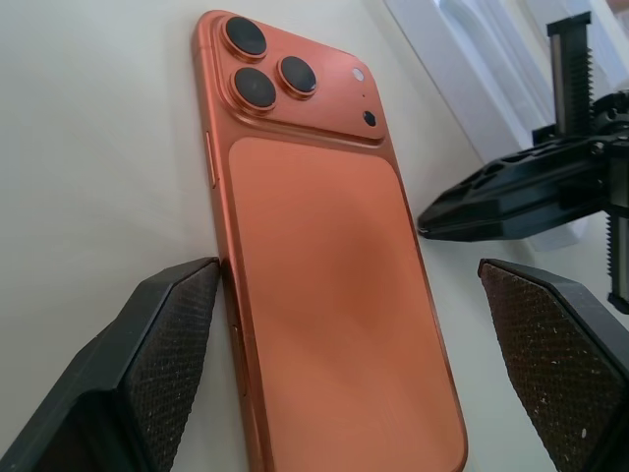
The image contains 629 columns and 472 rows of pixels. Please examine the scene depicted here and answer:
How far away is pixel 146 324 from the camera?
0.06 meters

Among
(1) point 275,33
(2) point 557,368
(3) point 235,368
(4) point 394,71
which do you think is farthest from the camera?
(4) point 394,71

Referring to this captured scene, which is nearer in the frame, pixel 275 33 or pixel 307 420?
pixel 307 420

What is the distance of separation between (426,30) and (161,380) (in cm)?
20.5

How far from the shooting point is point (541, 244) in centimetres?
21.7

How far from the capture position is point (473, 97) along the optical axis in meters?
0.20

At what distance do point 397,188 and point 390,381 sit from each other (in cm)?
7.4

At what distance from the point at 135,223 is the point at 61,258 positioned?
1.7cm

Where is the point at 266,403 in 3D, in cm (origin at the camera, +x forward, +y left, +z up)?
(9.0, 1.1, -3.9)

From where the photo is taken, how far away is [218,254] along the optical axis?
0.339 ft

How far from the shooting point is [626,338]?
6.0 centimetres

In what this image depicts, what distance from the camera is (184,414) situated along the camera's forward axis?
0.247 feet

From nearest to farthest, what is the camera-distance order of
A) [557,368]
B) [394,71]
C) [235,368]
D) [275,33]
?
1. [557,368]
2. [235,368]
3. [275,33]
4. [394,71]

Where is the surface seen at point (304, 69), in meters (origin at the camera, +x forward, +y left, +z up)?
(0.133, 0.004, 0.058)

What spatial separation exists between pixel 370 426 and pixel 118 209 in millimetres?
86

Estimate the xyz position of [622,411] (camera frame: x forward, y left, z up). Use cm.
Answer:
(5.5, -4.4, -2.5)

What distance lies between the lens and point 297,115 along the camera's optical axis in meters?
0.13

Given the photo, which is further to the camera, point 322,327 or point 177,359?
point 322,327

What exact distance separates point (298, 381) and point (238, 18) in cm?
11.0

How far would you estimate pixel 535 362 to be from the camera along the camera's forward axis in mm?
76

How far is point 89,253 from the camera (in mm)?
88

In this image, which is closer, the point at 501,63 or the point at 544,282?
the point at 544,282

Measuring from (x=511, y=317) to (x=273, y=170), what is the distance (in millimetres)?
74
